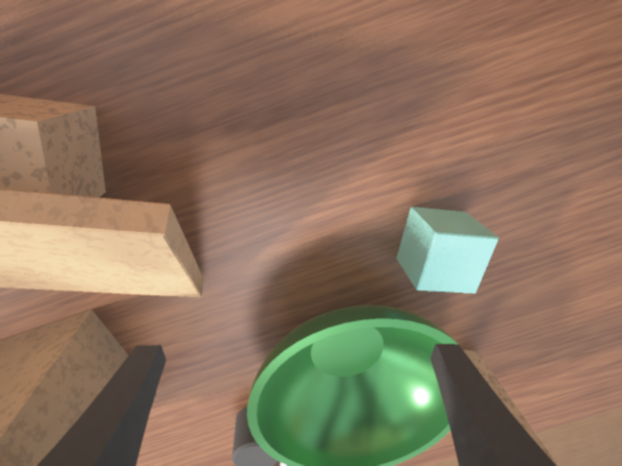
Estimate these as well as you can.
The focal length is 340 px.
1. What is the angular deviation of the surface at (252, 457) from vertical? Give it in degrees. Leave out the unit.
90
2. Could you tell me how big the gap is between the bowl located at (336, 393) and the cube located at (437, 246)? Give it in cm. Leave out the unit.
1.0
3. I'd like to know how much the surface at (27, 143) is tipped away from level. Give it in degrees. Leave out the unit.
0
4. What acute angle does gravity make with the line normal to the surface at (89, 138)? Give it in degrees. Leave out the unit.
90
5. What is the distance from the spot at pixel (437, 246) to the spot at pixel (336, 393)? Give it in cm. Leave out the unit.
10.3
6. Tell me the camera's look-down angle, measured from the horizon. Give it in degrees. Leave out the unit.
63
